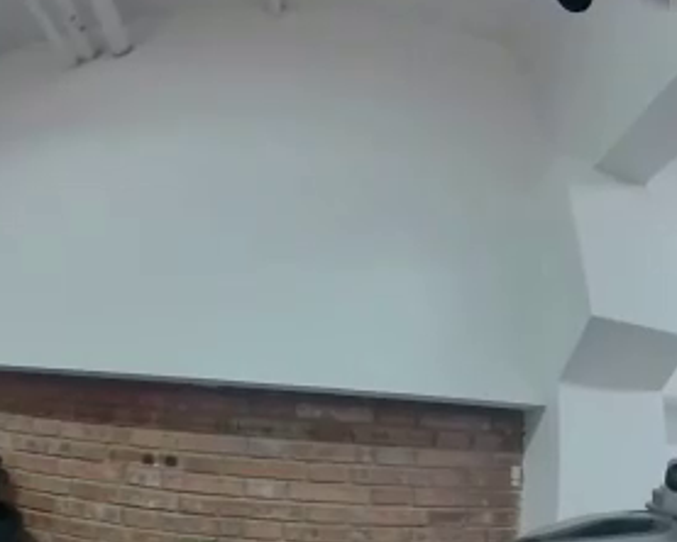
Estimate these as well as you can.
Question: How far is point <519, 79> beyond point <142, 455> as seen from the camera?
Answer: By about 0.65 m.

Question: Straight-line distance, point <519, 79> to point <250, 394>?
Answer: It's about 1.74 m.

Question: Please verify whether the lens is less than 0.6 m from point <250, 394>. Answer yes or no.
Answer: No.

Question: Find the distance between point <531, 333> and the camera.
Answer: The camera is 1.01 m from point <531, 333>.

